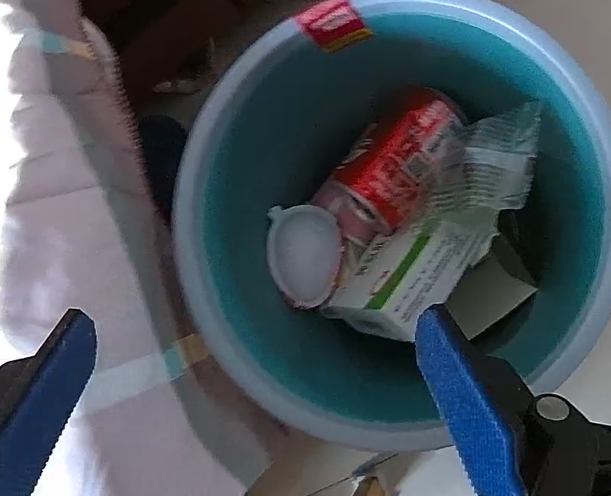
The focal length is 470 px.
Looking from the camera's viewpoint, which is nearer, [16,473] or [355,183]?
[16,473]

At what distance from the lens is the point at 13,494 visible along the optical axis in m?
0.063

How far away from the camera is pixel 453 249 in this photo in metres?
0.278

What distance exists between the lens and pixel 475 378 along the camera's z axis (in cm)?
8.6

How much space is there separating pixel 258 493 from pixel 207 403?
0.529 meters

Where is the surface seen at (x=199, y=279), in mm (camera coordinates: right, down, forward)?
(-56, 17, 245)

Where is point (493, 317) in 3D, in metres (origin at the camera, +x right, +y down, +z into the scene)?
(0.134, 0.052, 0.318)

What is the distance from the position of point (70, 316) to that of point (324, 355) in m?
0.215

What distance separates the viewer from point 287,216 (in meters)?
0.338

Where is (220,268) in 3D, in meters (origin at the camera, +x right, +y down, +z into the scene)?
(-0.047, 0.012, 0.263)

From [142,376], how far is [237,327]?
0.200 ft

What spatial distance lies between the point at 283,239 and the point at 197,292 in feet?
0.344

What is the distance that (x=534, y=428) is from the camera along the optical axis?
0.073 metres

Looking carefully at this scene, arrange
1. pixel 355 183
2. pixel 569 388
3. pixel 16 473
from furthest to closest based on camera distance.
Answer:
pixel 569 388, pixel 355 183, pixel 16 473

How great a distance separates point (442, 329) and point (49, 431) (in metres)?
0.087

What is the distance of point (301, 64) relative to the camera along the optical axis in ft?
0.860

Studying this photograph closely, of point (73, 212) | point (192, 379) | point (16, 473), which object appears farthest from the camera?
point (192, 379)

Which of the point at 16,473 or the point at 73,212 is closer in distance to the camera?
the point at 16,473

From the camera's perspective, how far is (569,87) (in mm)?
191

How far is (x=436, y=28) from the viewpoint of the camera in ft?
0.759

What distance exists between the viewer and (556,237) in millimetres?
280

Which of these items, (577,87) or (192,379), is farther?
(192,379)

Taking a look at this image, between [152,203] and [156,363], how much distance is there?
0.095 meters
